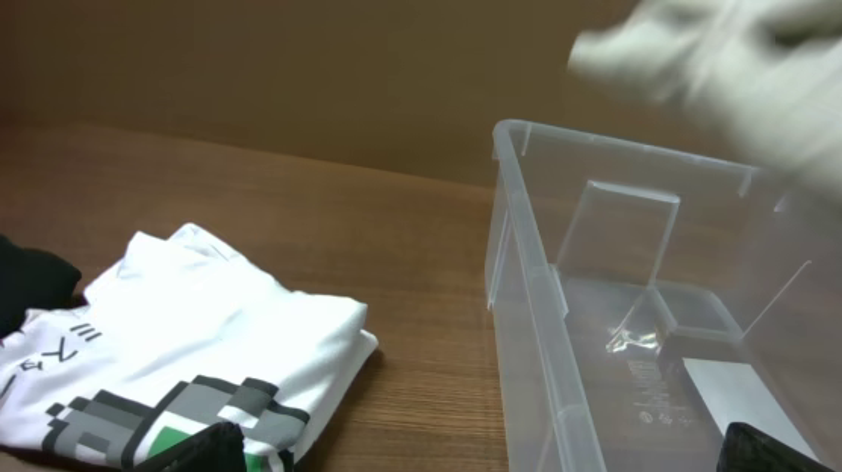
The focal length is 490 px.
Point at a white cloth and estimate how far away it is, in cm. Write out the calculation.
Pixel: (200, 347)
Edges: (28, 317), (339, 397)
Size in the image = sqrt((339 - 28)^2 + (397 - 317)^2) = 321 px
Real size: about 18.0 cm
Depth = focal length * real size / size in the image = 490 * 18.0 / 321 = 27.5 cm
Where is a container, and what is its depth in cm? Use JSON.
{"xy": [701, 309], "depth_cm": 47.2}
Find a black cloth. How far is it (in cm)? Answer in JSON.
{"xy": [38, 277], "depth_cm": 29.3}
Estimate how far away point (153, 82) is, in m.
0.521
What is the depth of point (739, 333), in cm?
44.8
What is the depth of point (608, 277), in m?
0.482
